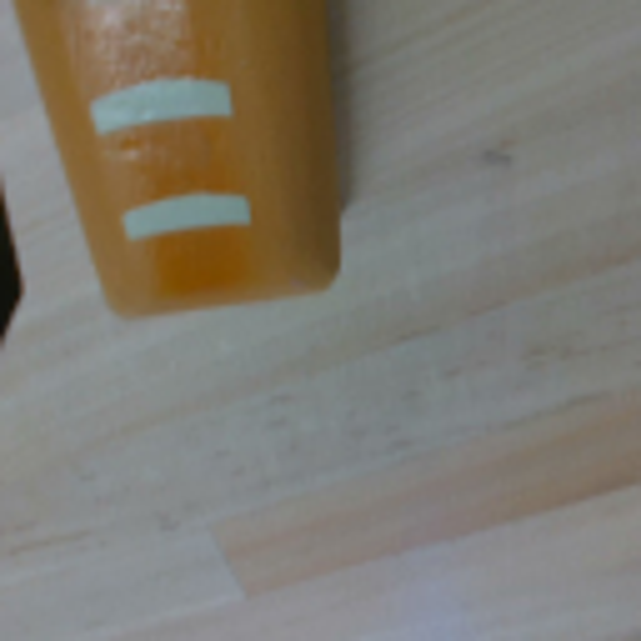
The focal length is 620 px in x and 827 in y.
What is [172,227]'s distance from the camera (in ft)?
0.34

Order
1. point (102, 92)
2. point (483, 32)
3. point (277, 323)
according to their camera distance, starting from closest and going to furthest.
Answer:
point (102, 92)
point (483, 32)
point (277, 323)

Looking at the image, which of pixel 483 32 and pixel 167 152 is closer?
pixel 167 152

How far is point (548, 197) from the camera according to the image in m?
0.14

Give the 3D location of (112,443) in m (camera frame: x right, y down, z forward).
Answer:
(-0.058, 0.026, 0.173)

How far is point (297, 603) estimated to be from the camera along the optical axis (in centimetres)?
22.3

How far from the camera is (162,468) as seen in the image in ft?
0.59

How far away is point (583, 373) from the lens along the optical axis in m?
0.17

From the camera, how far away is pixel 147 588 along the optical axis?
0.21 meters

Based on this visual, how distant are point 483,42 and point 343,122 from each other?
0.03m

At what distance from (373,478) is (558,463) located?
5.6 cm

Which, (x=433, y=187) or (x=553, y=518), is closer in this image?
(x=433, y=187)

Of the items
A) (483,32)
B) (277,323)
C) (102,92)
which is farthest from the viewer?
(277,323)

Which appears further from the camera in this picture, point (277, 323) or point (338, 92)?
point (277, 323)

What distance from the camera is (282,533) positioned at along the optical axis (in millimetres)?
200

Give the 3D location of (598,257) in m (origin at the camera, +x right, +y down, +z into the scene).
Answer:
(0.065, -0.011, 0.147)

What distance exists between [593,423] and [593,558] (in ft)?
0.19

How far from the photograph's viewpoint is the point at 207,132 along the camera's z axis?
3.73 inches

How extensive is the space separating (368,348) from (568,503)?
0.09m

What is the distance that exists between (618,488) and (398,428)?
75 mm

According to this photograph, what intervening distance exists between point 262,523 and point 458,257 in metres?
0.09

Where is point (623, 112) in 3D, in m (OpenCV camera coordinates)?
(0.062, -0.032, 0.127)

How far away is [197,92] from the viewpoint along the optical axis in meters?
0.09
